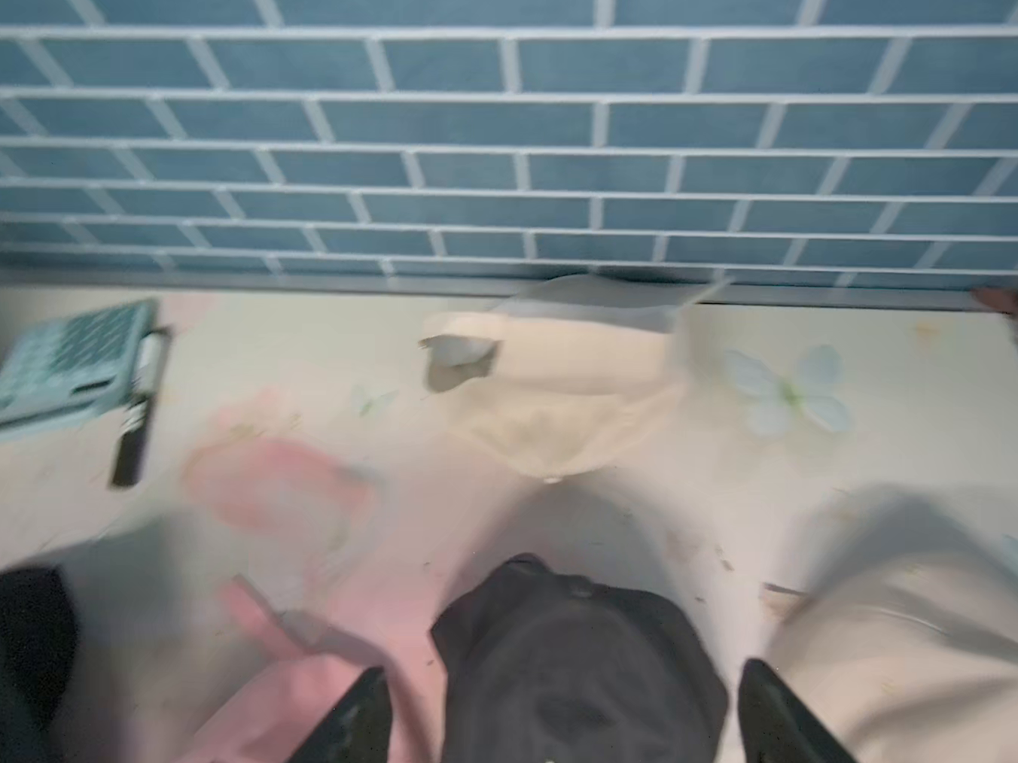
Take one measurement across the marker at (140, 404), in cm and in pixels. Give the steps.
Physical size ≈ 13.8 cm
Edge pixels: (123, 488), (157, 330)
Apparent size = √((157 − 123)² + (488 − 330)²) = 162 px
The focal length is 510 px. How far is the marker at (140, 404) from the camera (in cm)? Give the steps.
Depth = focal length × physical size ÷ apparent size = 510 × 13.8 ÷ 162 = 43.4 cm
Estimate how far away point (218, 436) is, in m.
0.451
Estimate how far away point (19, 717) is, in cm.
30.0
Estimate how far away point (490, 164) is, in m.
0.420
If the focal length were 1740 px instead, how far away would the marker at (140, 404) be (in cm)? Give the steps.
Depth = focal length × physical size ÷ apparent size = 1740 × 13.8 ÷ 162 = 148.2 cm
